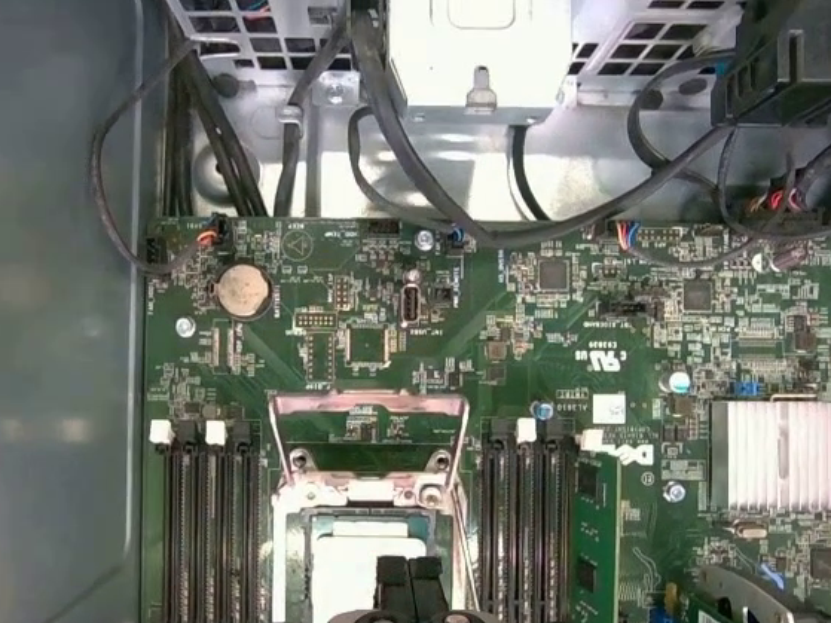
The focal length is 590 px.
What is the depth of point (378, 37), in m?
0.169
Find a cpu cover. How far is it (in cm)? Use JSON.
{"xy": [367, 403], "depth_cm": 22.8}
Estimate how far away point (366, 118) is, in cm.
25.0
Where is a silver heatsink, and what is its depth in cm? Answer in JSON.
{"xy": [773, 454], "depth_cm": 22.3}
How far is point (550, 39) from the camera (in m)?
0.154
